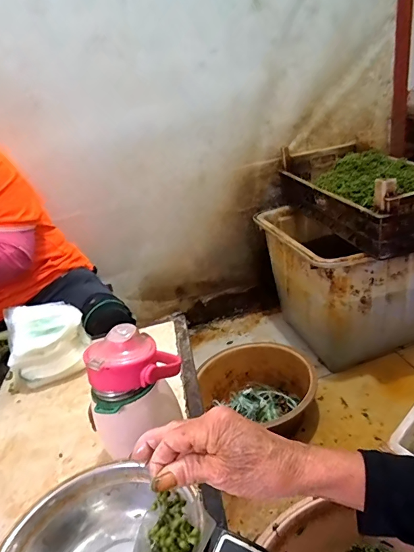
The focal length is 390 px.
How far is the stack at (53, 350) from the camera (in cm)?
74.8
